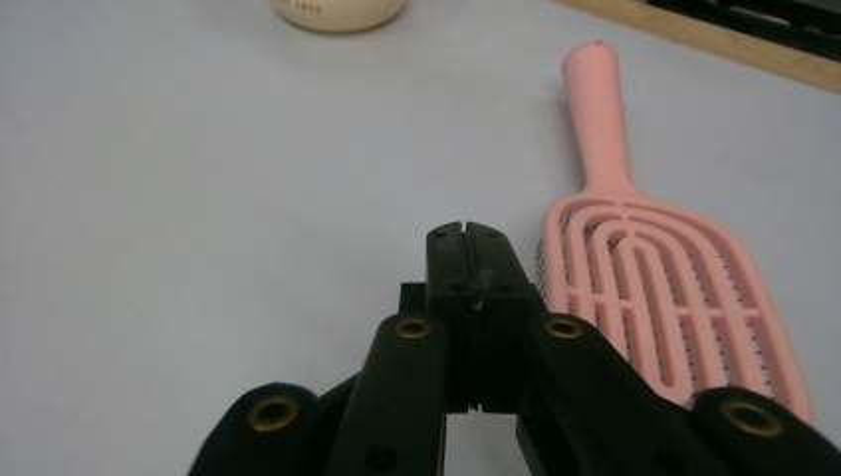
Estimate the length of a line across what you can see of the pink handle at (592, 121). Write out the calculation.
Real size ≈ 2.2 cm
Opposite edges: (574, 124), (621, 117)
Size in the image = √((621 − 574)² + (124 − 117)²) = 48 px
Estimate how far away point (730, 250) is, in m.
0.158
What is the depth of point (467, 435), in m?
0.147
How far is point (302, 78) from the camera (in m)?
0.268
